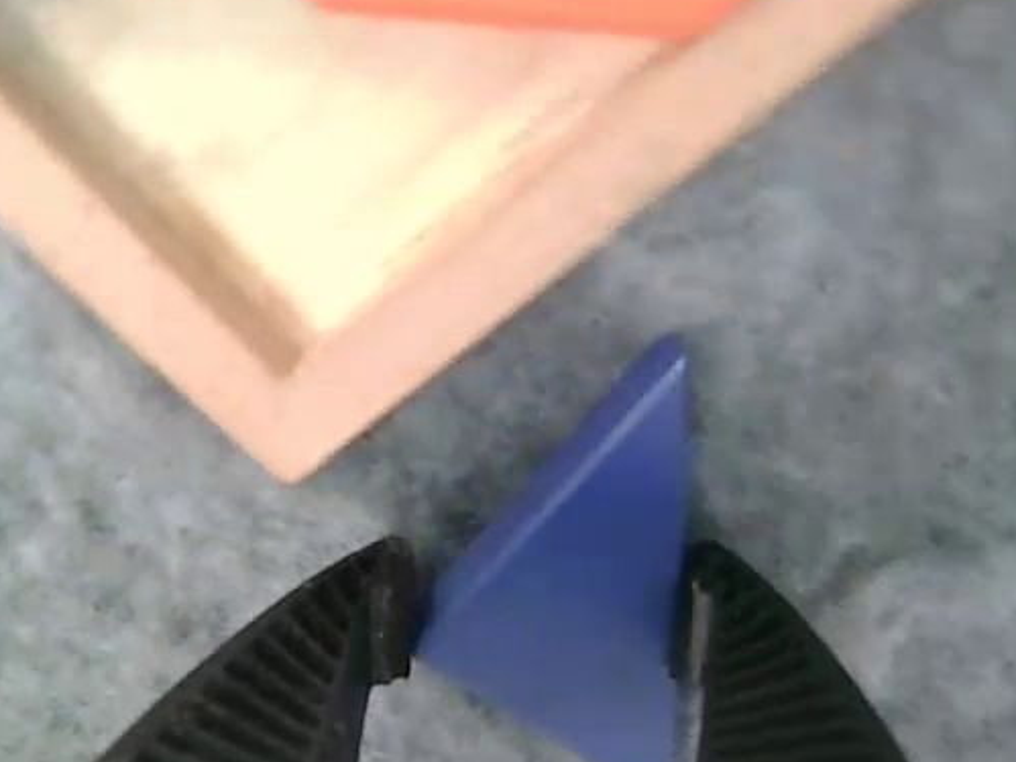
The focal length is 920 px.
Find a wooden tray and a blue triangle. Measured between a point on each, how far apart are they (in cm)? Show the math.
Wooden tray: pixel (298, 200), depth ≈ 10.1 cm
Blue triangle: pixel (554, 610), depth ≈ 11.6 cm
Difference across the image ≈ 5.6 cm
Depth difference = 11.6 - 10.1 = 1.5 cm
Straight-line distance = √(difference across the image² + depth difference²) = √(5.6² + 1.5²) = 5.8 cm
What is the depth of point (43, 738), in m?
0.139
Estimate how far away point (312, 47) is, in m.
0.095
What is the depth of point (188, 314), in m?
0.101
